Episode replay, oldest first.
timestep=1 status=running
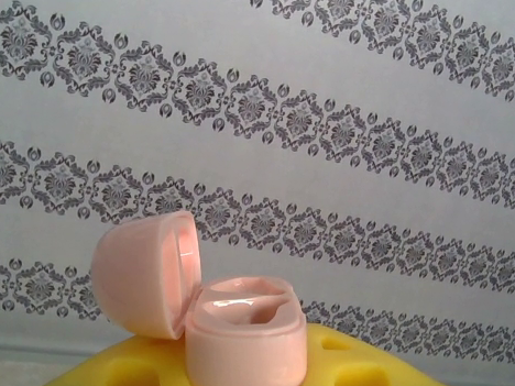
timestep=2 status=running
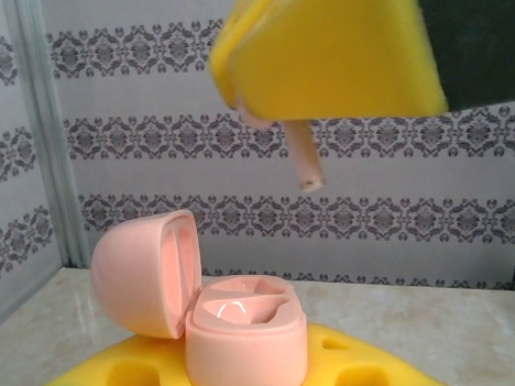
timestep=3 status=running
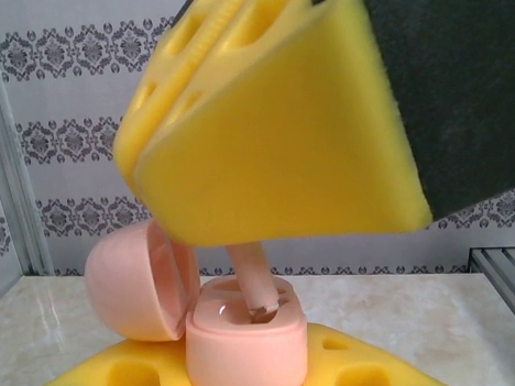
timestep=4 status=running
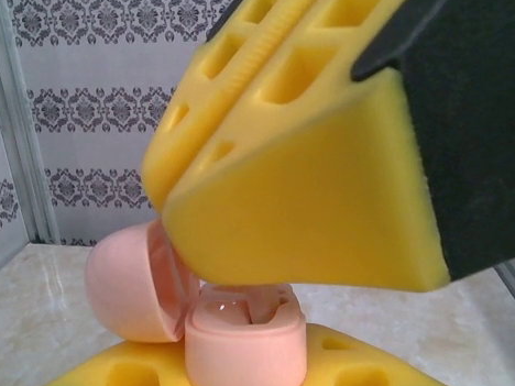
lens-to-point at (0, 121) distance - 0.663 meters
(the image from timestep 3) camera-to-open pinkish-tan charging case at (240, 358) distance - 0.063 meters
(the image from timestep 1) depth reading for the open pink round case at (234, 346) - 0.063 meters
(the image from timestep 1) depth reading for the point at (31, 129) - 0.432 meters
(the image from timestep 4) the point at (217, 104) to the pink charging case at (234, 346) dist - 0.039 meters
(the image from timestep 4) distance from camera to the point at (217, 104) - 0.073 meters
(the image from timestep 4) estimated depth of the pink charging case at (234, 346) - 0.063 meters
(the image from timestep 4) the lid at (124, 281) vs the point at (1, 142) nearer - the lid at (124, 281)
